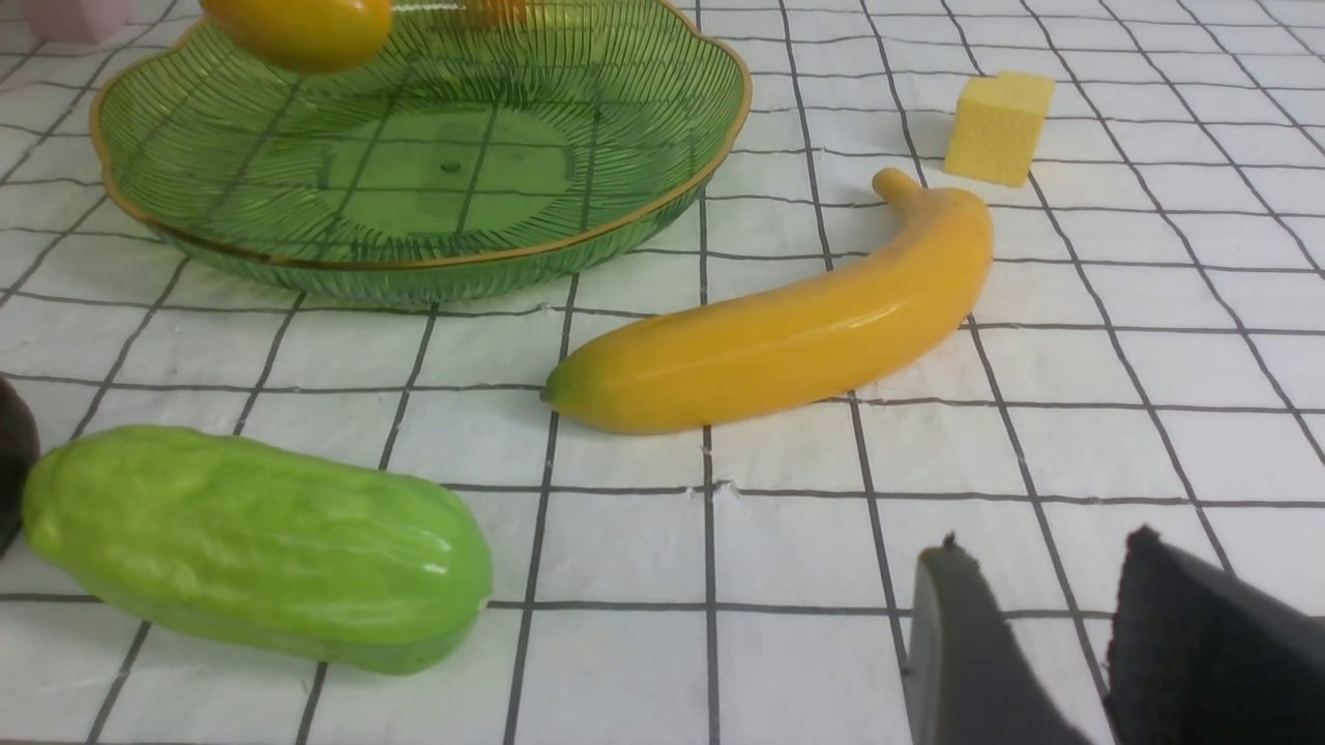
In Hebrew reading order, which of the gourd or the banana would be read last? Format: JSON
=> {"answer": "the gourd"}
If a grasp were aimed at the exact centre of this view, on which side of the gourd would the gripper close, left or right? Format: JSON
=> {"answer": "right"}
